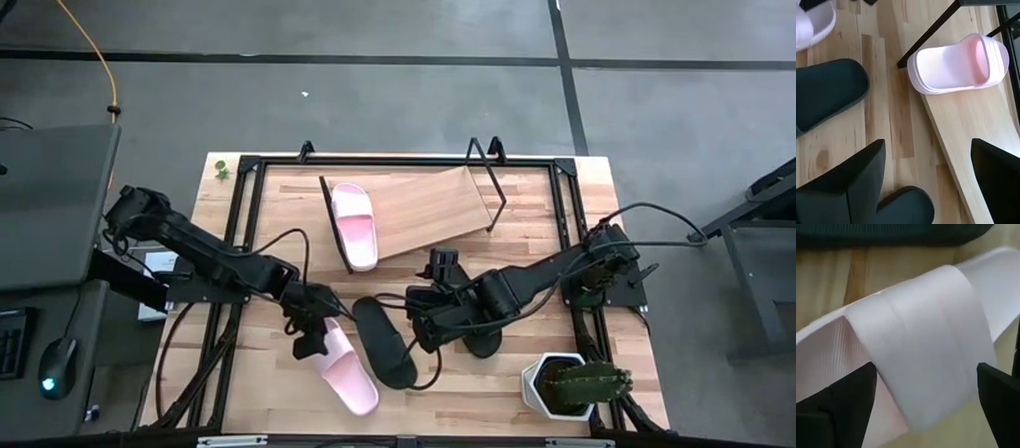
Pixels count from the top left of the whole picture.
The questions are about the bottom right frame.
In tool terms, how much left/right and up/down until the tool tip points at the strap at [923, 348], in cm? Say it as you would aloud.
Left by zero centimetres / up by one centimetre.
